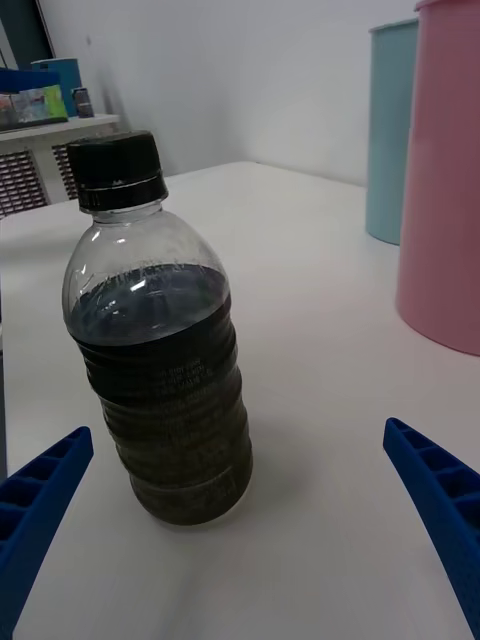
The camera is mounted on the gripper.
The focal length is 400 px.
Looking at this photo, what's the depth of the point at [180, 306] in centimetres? Approximately 14.1 cm
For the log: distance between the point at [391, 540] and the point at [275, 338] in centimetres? Approximately 18.2 cm
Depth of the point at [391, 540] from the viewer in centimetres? Approximately 18.5 cm
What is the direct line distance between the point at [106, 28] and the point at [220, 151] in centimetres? Approximately 99.0 cm
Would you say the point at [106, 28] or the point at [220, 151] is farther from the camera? The point at [106, 28]
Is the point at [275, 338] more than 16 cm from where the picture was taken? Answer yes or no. Yes
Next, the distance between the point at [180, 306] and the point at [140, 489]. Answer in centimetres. Approximately 10.8 cm
